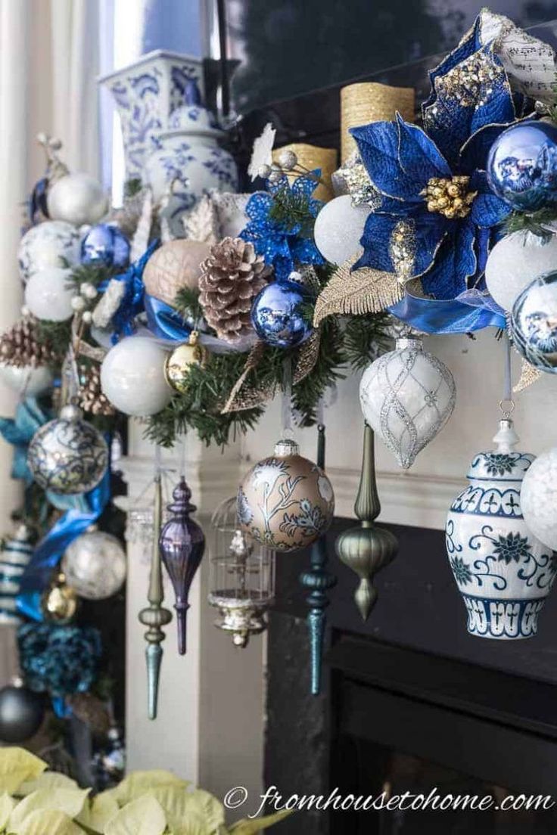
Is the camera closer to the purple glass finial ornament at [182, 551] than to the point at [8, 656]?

Yes.

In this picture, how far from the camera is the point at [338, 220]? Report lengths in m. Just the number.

1.18

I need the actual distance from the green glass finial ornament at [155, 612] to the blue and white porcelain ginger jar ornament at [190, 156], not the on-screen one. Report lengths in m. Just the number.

0.46

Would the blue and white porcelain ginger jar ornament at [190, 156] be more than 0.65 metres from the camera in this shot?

Yes.

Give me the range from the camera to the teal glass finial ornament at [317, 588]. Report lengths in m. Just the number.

1.31

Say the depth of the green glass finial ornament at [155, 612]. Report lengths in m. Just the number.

1.40

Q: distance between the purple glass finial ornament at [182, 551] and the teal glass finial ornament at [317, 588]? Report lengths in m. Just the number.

0.13

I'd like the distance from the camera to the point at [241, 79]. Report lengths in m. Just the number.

1.55

